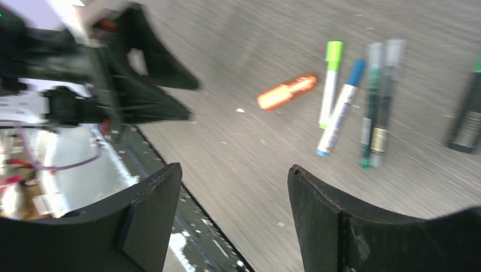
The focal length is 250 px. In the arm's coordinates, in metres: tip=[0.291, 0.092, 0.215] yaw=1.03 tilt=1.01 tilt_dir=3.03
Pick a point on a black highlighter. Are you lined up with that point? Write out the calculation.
Black highlighter: at (468, 119)
Going straight down, the gripper lands at: (320, 153)
Offset right in the picture ~ 0.139 m
Offset up in the picture ~ 0.036 m
Picture right, in the arm's axes = (cos(yaw), sin(yaw)) = (cos(1.03), sin(1.03)) = (0.515, 0.857)
Picture up, in the arm's axes = (-sin(yaw), cos(yaw)) = (-0.857, 0.515)
Move = offset right * picture right + offset up * picture up = 0.139 * (0.515, 0.857) + 0.036 * (-0.857, 0.515) = (0.041, 0.138) m
New position = tip + move = (0.291, 0.092) + (0.041, 0.138) = (0.332, 0.230) m
Distance to move = sqrt(0.041**2 + 0.138**2) = 0.144 m
Lined up (within 0.02 m)? 0.144 >= 0.02, so no
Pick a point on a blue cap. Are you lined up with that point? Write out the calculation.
Blue cap: at (356, 71)
Going straight down, the gripper lands at: (320, 153)
Offset right in the picture ~ 0.044 m
Offset up in the picture ~ 0.098 m
Picture right, in the arm's axes = (cos(yaw), sin(yaw)) = (cos(1.03), sin(1.03)) = (0.515, 0.857)
Picture up, in the arm's axes = (-sin(yaw), cos(yaw)) = (-0.857, 0.515)
Move = offset right * picture right + offset up * picture up = 0.044 * (0.515, 0.857) + 0.098 * (-0.857, 0.515) = (-0.061, 0.088) m
New position = tip + move = (0.291, 0.092) + (-0.061, 0.088) = (0.230, 0.180) m
Distance to move = sqrt((-0.061)**2 + 0.088**2) = 0.107 m
Lined up (within 0.02 m)? 0.107 >= 0.02, so no
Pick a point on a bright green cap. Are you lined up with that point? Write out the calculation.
Bright green cap: at (334, 54)
Going straight down, the gripper lands at: (320, 153)
Offset right in the picture ~ 0.020 m
Offset up in the picture ~ 0.122 m
Picture right, in the arm's axes = (cos(yaw), sin(yaw)) = (cos(1.03), sin(1.03)) = (0.515, 0.857)
Picture up, in the arm's axes = (-sin(yaw), cos(yaw)) = (-0.857, 0.515)
Move = offset right * picture right + offset up * picture up = 0.020 * (0.515, 0.857) + 0.122 * (-0.857, 0.515) = (-0.094, 0.080) m
New position = tip + move = (0.291, 0.092) + (-0.094, 0.080) = (0.197, 0.172) m
Distance to move = sqrt((-0.094)**2 + 0.080**2) = 0.123 m
Lined up (within 0.02 m)? 0.123 >= 0.02, so no
